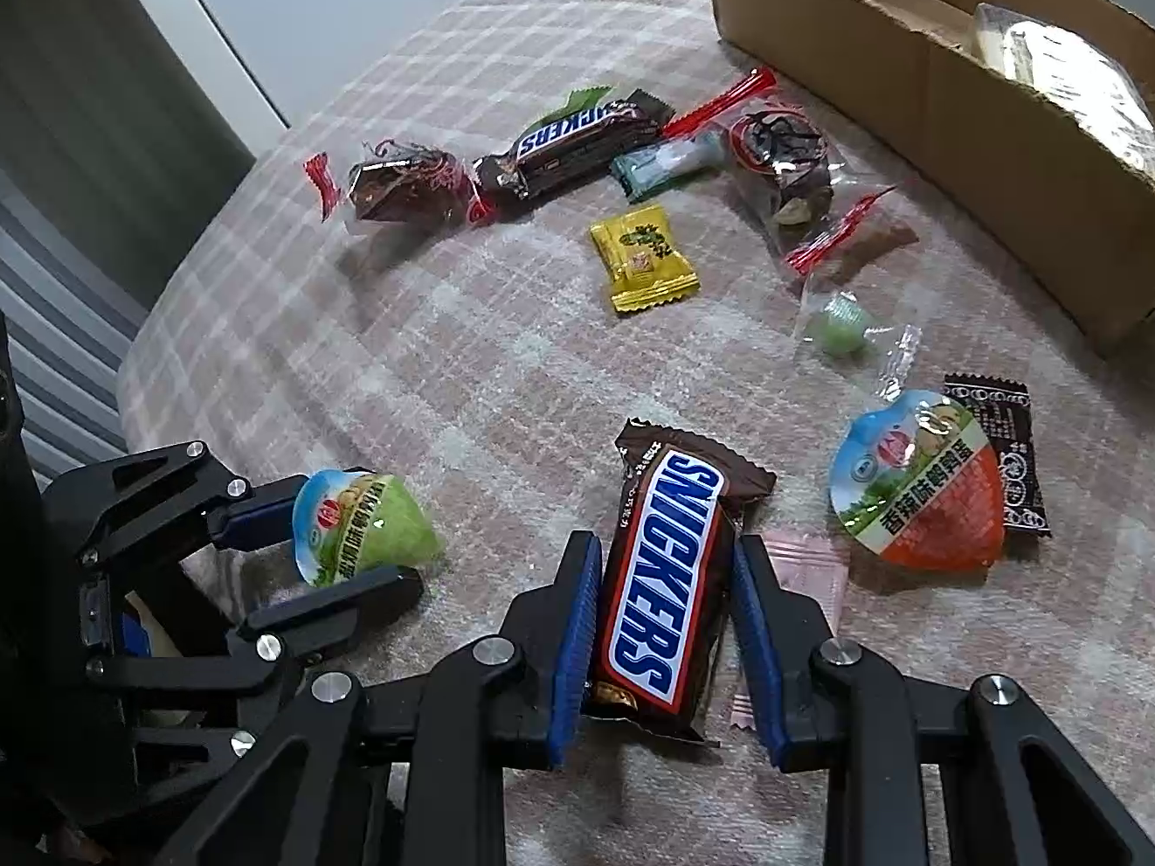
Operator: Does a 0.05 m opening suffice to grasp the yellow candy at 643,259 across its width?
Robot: Yes
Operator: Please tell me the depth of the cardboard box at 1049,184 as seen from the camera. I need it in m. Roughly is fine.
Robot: 0.12 m
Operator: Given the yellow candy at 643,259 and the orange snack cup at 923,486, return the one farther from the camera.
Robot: The yellow candy
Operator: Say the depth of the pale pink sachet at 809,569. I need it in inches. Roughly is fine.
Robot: 5 in
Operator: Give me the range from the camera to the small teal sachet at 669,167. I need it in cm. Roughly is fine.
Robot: 19 cm
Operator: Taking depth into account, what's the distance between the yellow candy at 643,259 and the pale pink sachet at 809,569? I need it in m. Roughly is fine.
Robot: 0.11 m
